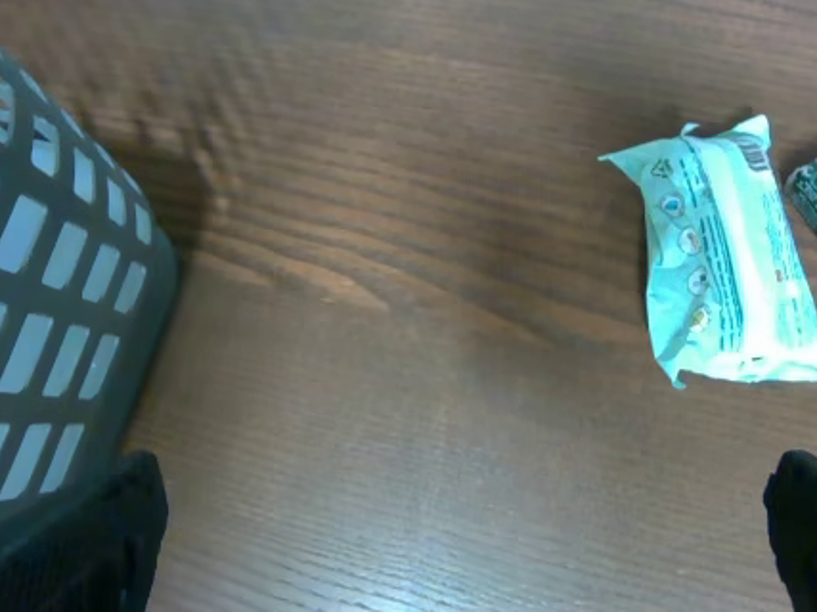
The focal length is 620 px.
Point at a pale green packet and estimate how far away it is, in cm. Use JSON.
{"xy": [735, 327], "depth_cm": 24.7}
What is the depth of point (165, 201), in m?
0.328
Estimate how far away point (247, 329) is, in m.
0.303
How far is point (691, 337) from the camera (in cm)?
24.9
